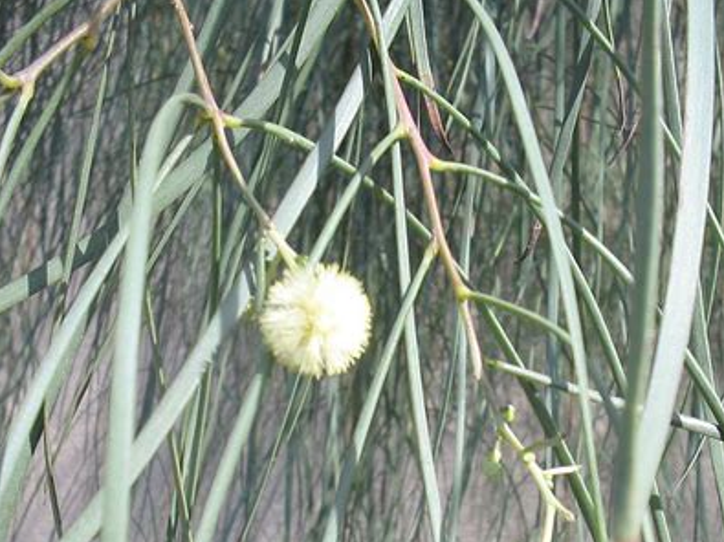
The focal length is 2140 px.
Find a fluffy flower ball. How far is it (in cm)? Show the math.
Pixel: (316, 321)
Edge pixels: (314, 266), (319, 378)
Apparent span = √((319 − 314)² + (378 − 266)²) = 112 px
Physical span ≈ 1.3 cm
Depth = focal length × physical span ÷ apparent span = 2140 × 1.3 ÷ 112 = 24.8 cm
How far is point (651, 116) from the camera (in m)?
0.196
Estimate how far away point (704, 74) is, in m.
0.223
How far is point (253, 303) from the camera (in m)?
0.245
